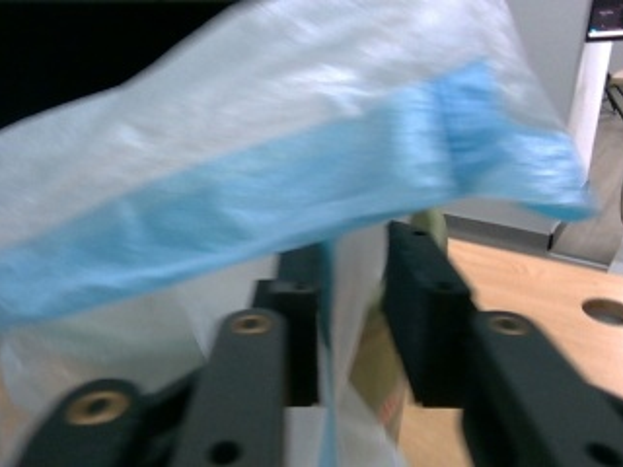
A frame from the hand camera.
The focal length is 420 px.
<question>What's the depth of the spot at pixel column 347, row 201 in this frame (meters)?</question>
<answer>0.096 m</answer>
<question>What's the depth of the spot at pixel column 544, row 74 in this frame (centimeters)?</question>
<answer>155.7 cm</answer>
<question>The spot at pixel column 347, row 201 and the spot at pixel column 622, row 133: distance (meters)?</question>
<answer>3.916 m</answer>
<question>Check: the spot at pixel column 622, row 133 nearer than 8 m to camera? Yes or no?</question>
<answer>yes</answer>
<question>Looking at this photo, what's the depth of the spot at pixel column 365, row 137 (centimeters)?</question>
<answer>9.3 cm</answer>
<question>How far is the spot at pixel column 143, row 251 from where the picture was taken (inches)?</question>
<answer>4.2 in</answer>
